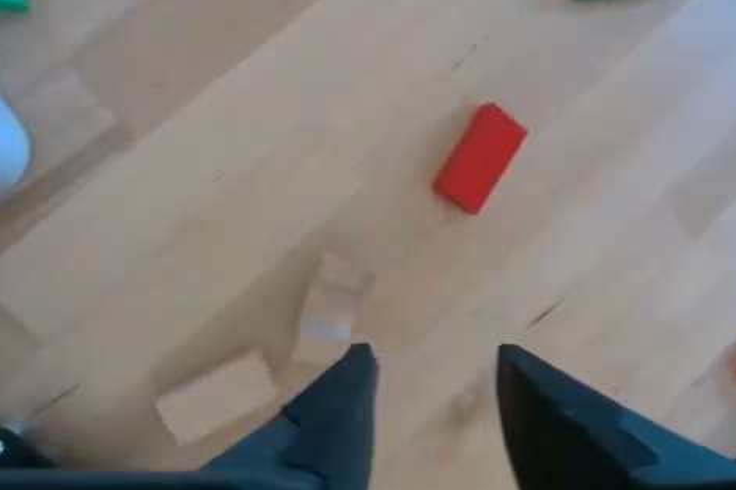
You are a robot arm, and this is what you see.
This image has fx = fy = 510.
Looking from the camera, where would a wedge on the red block near [486, 149] stop it from drifting sideways into the wood block near [230, 391], right or left? -> Left.
If the wood block near [230, 391] were moved slightly rightward in the frame, would it get farther from the red block near [486, 149] in the image? -> No.
